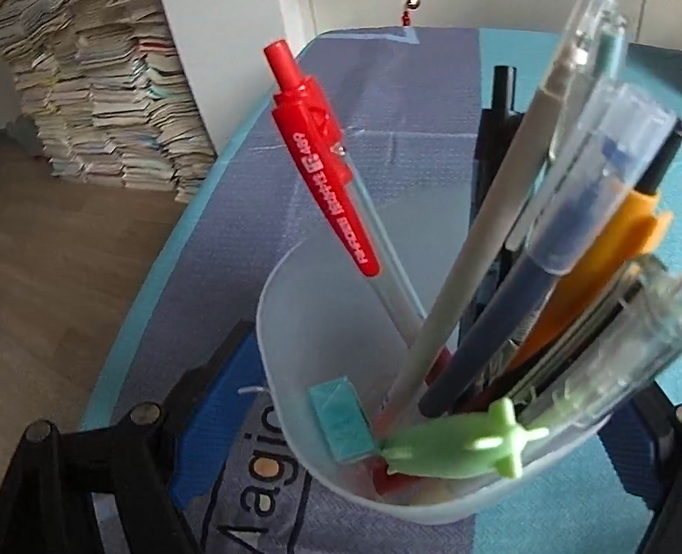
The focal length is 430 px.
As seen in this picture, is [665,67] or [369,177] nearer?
[369,177]

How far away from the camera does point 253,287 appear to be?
0.210 m

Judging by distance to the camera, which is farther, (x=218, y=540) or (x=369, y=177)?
(x=369, y=177)

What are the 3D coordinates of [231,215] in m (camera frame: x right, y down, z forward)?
(-0.065, -0.034, 0.244)

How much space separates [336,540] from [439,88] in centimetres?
29.5

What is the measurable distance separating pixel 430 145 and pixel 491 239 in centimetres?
19.7

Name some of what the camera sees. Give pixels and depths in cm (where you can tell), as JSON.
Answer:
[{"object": "grey pen", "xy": [490, 245], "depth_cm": 7.1}, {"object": "green figure-topped pen", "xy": [468, 445]}, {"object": "translucent pen cup", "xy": [420, 480]}, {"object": "dark blue pen", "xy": [531, 287], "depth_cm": 6.4}, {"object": "red pen", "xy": [322, 161], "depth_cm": 7.6}, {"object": "small teal eraser", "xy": [339, 414]}]

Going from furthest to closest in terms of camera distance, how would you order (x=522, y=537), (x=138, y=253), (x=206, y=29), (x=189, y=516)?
1. (x=138, y=253)
2. (x=206, y=29)
3. (x=189, y=516)
4. (x=522, y=537)

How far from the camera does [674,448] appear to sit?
0.192 ft

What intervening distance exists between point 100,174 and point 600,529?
146.8 cm

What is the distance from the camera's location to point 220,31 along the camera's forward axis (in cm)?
59.2

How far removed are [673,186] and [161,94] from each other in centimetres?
98.4

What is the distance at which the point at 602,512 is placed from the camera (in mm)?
117

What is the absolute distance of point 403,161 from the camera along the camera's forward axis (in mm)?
246

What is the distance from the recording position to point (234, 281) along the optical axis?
0.215 meters

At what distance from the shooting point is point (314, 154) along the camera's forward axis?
0.246 ft

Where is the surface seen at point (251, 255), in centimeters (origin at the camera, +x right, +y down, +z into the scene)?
(-4.7, -1.0, 22.3)

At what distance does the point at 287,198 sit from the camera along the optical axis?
244 mm
